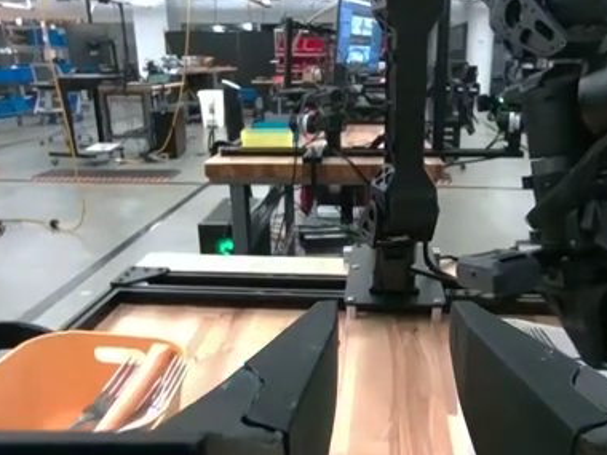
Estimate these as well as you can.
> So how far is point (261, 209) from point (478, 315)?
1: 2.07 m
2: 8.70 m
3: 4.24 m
1
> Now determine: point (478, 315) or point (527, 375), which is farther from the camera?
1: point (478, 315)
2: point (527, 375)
1
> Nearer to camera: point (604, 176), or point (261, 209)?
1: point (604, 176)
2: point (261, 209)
1
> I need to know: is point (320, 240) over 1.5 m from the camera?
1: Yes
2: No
1
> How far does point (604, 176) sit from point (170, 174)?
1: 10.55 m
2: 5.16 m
2
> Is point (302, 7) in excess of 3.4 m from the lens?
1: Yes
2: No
1
